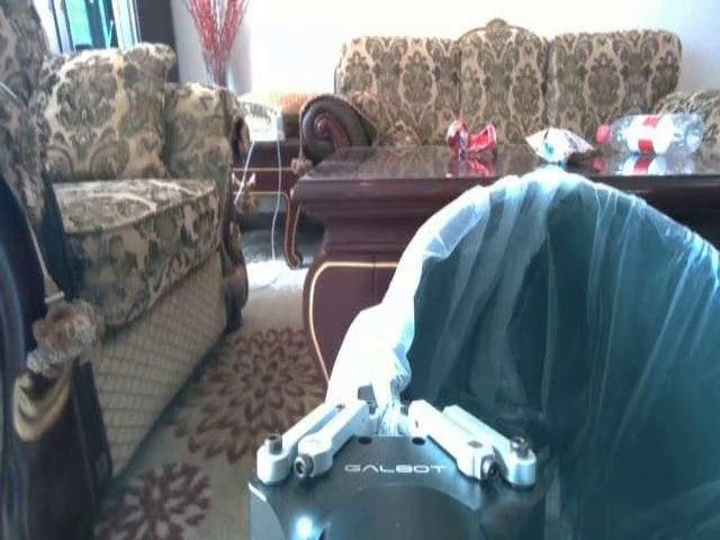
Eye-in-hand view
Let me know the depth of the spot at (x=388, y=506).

approx. 10.6cm

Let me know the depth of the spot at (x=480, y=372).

approx. 23.2cm

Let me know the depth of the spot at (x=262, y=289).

approx. 169.8cm

